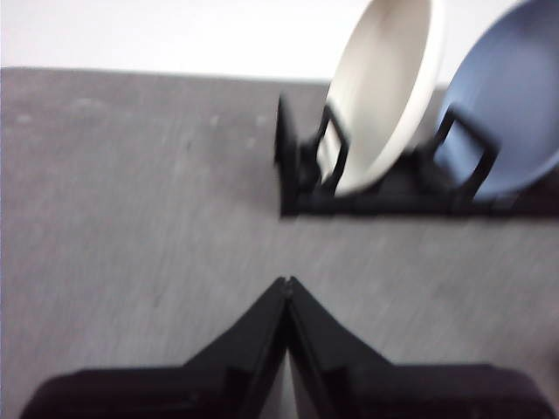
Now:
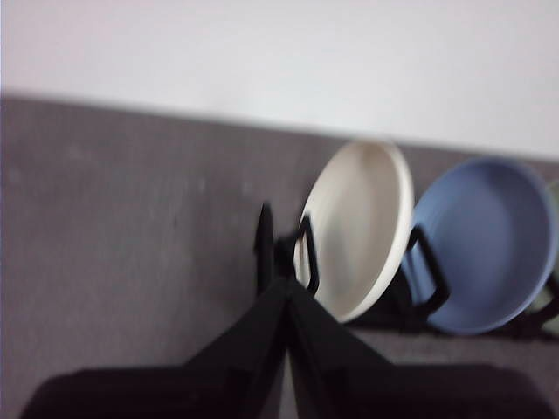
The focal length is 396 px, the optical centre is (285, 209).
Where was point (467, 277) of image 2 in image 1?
[516, 147]
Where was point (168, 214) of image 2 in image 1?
[180, 140]
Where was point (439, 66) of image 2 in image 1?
out of view
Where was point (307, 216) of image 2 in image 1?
[329, 105]
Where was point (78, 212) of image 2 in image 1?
[86, 141]
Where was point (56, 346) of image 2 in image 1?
[62, 239]
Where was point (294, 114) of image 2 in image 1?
[303, 64]
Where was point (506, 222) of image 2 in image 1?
[548, 75]
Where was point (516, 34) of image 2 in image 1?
out of view
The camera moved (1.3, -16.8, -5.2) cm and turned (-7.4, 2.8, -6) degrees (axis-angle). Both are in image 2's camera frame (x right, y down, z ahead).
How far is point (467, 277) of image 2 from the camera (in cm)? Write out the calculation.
Same point in image 1: (516, 147)
Lens distortion: small
Without the rotation = (516, 147) rotated by (7.4, -2.8, 6) degrees = (504, 120)
Shift in y = 120 − 277 = -157 px
Pixels from centre = 120 − 209 = -89 px
Depth = (focal length × move down − pixels from centre × move ahead) ÷ shift = (396 × (-16.8) − (-89) × (-5.2)) ÷ (-157) = (-6652.8 − 462.8) ÷ (-157) = -7115.6 ÷ (-157) = 45.3 cm
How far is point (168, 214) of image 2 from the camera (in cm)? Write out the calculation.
Same point in image 1: (180, 140)
Lens distortion: small
Without the rotation = (180, 140) rotated by (7.4, -2.8, 6) degrees = (166, 72)
Shift in y = 72 − 214 = -142 px
Pixels from centre = 72 − 209 = -137 px
Depth = (focal length × move down − pixels from centre × move ahead) ÷ shift = (396 × (-16.8) − (-137) × (-5.2)) ÷ (-142) = (-6652.8 − 712.4) ÷ (-142) = -7365.2 ÷ (-142) = 51.9 cm
